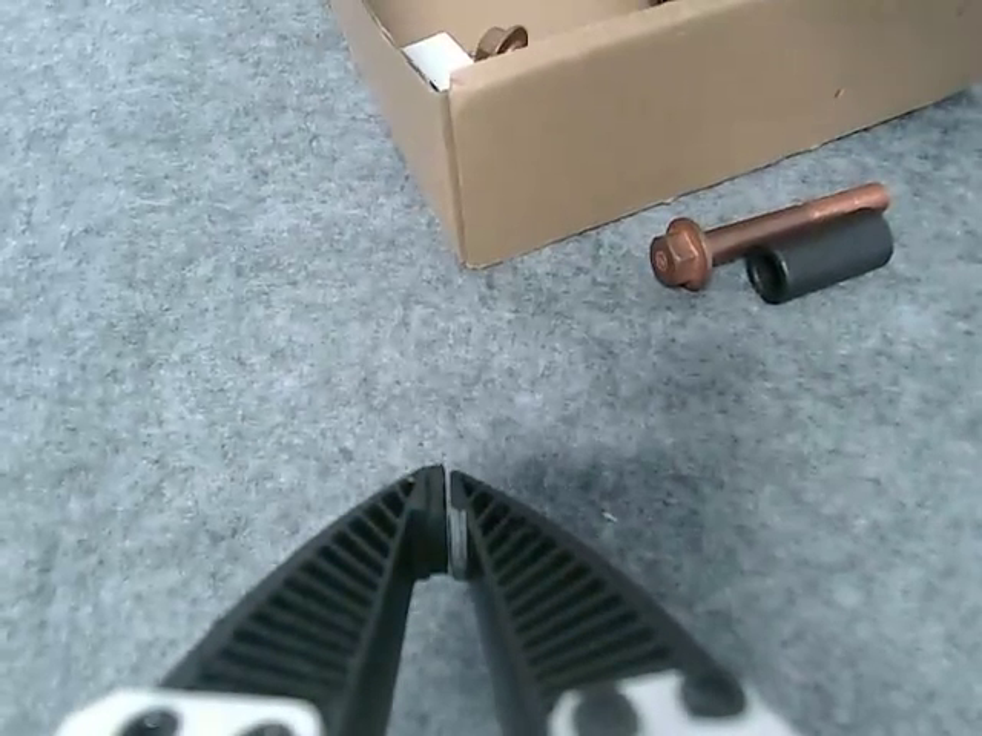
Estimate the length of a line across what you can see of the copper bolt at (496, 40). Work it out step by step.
Actual size ≈ 1.7 cm
Edge pixels: (478, 45), (527, 32)
Apparent size = √((527 - 478)² + (45 - 32)²) = 51 px
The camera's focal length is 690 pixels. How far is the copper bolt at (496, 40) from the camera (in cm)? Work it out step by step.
Depth = focal length · actual size / apparent size = 690 · 1.7 / 51 = 23.0 cm
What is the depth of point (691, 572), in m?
0.166
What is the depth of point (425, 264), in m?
0.207
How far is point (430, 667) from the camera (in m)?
0.157
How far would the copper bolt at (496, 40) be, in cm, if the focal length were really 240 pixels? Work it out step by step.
Depth = focal length · actual size / apparent size = 240 · 1.7 / 51 = 8.0 cm
